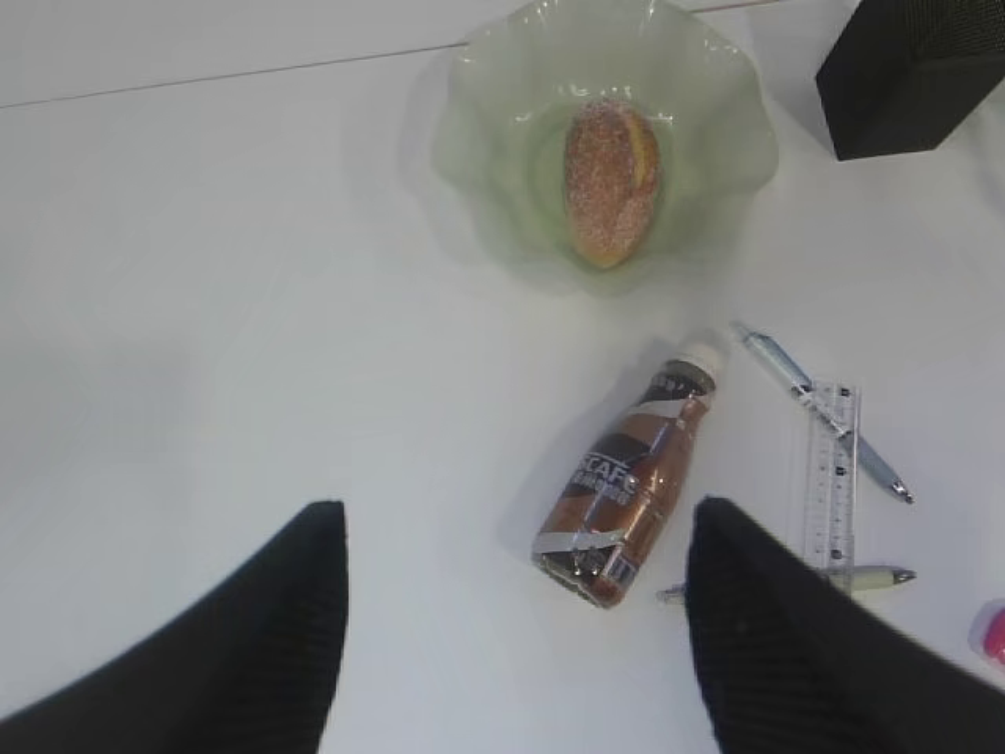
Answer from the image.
the coffee est. width: 5.7cm.
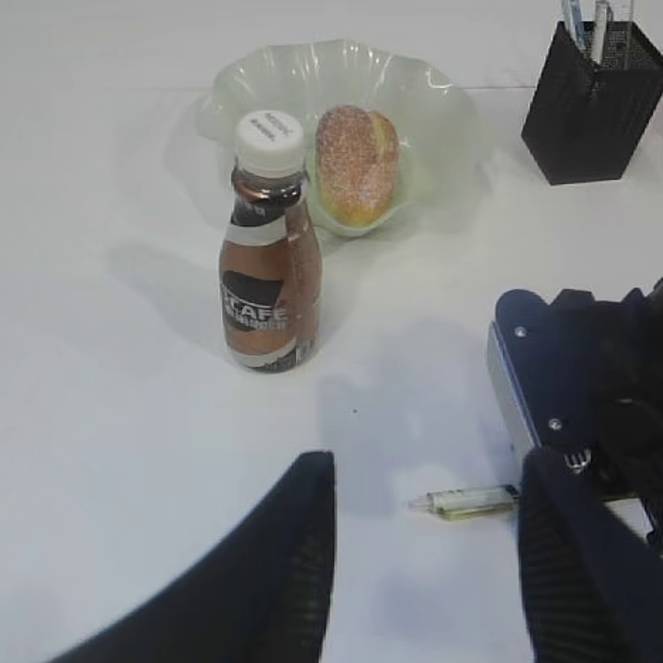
the bread est. width: 6.1cm.
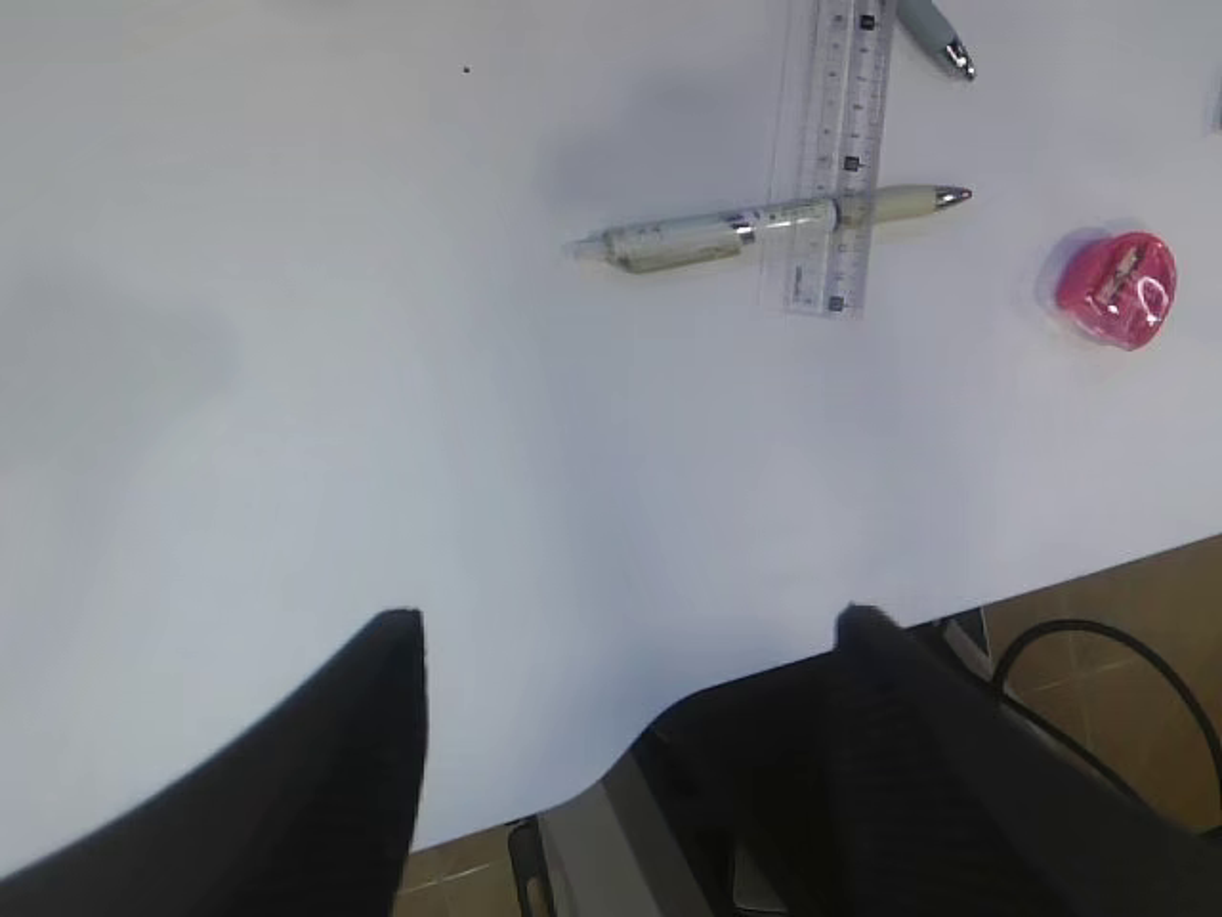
the pink sharpener est. width: 4.0cm.
